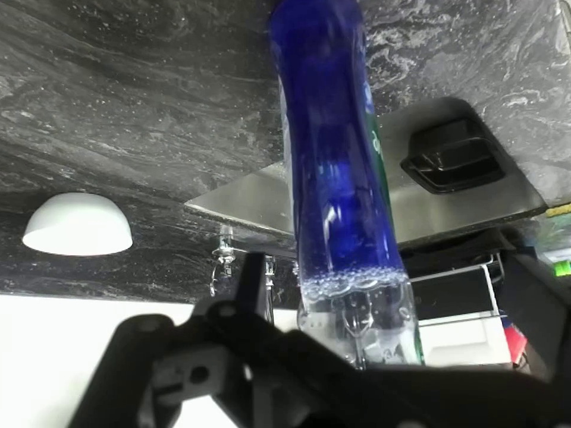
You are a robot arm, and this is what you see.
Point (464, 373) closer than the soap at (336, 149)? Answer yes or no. yes
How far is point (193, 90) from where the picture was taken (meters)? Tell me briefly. Point (193, 90) is at a depth of 0.354 meters.
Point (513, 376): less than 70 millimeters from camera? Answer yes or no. no
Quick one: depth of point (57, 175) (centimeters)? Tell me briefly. The distance from the camera to point (57, 175) is 47.9 centimeters.
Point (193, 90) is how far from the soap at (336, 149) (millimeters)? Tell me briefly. The distance from the soap at (336, 149) to point (193, 90) is 180 millimeters.
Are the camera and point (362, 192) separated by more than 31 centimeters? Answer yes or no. no
